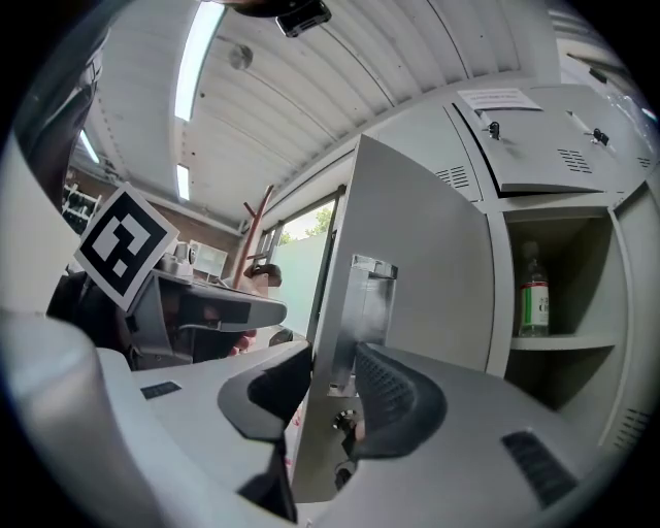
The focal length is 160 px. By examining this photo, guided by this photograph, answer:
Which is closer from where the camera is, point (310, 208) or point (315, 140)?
point (315, 140)

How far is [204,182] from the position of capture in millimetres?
2354

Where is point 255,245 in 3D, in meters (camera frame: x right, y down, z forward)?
(-1.911, -0.474, 3.577)

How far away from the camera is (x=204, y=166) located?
6.461ft

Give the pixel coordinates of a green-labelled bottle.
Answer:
[530,294]

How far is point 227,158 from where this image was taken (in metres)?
1.844

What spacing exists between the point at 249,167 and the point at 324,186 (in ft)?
4.310

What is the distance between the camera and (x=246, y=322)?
0.405 ft

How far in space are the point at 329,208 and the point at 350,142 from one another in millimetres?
903

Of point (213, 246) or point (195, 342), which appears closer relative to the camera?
point (195, 342)

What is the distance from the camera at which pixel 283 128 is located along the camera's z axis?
1.430 m

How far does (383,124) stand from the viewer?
3.657 ft

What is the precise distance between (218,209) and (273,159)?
256.2cm

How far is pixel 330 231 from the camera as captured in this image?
1684 mm

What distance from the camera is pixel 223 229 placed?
3.774 m

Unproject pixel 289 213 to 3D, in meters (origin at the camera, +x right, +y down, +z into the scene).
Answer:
(-0.829, -0.974, 2.815)

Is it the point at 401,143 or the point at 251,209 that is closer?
the point at 401,143

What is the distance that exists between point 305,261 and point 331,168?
1226 millimetres
